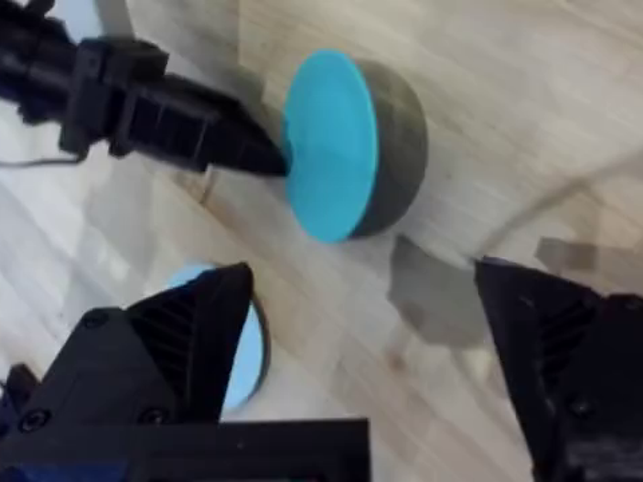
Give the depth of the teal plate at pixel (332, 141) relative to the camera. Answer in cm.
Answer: 29.3 centimetres
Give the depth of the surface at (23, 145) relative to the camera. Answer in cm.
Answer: 53.4 centimetres
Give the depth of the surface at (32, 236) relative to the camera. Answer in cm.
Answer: 53.6 centimetres
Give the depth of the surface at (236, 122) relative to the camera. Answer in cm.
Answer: 32.0 centimetres
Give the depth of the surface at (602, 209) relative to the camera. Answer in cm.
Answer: 24.3 centimetres
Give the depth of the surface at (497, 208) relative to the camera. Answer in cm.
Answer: 27.2 centimetres
